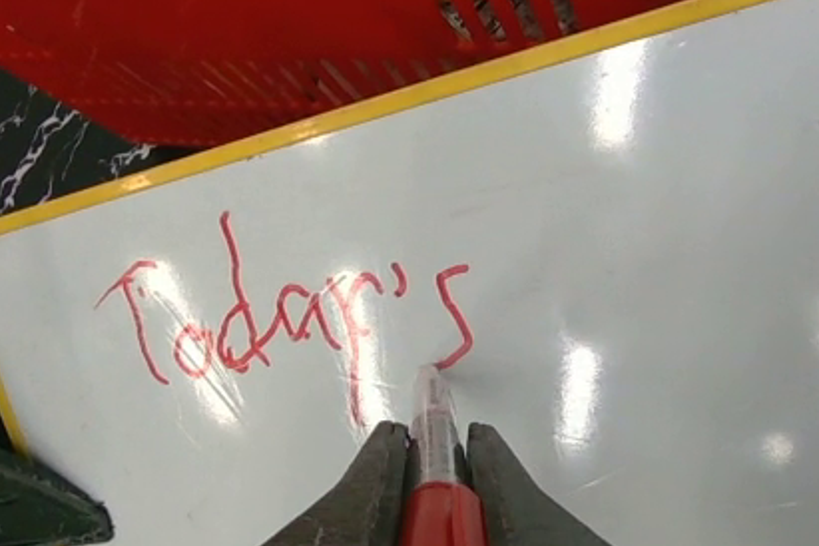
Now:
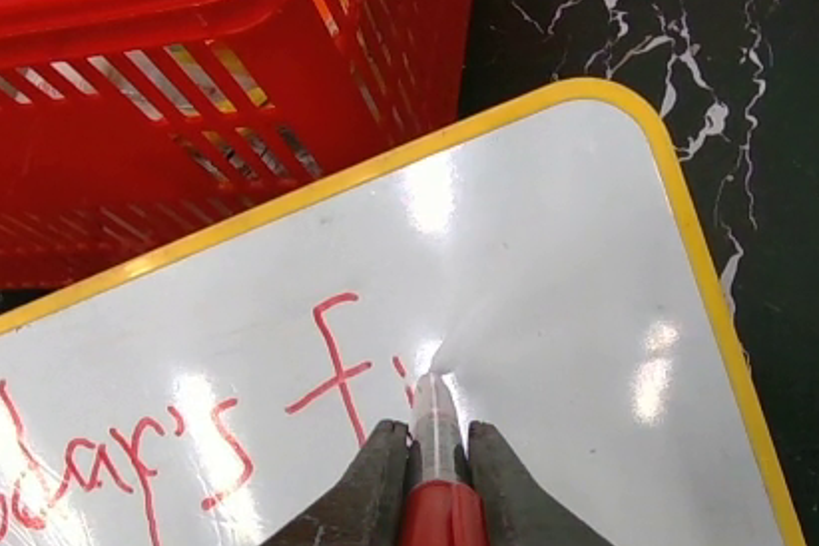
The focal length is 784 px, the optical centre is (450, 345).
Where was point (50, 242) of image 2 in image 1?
[263, 96]
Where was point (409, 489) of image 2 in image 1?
on the gripper
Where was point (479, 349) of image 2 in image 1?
[761, 247]
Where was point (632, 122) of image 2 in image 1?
out of view
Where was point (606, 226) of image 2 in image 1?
out of view
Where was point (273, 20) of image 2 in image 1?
out of view
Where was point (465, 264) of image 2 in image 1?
[766, 142]
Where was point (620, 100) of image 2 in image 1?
out of view
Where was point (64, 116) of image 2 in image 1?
out of view
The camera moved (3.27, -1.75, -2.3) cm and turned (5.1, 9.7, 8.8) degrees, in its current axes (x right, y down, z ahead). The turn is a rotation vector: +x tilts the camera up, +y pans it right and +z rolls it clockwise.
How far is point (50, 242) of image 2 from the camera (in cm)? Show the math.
Same point in image 1: (263, 96)
Lens distortion: small
Corrected for the turn = (263, 96) rotated by (-5.1, -9.7, -8.8) degrees = (89, 201)
Parallax in y = 201 − 242 = -41 px
Pixels from centre = 201 − 345 = -144 px
Depth = (focal length × move down − pixels from centre × move ahead) ÷ parallax = (784 × (-1.75) − (-144) × (-2.3)) ÷ (-41) = (-1372 − 331.2) ÷ (-41) = -1703.2 ÷ (-41) = 41.5 cm
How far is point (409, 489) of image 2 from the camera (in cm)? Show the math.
Same point in image 1: it moves with the camera, so can't triangulate
Estimated depth ≈ 11.9 cm
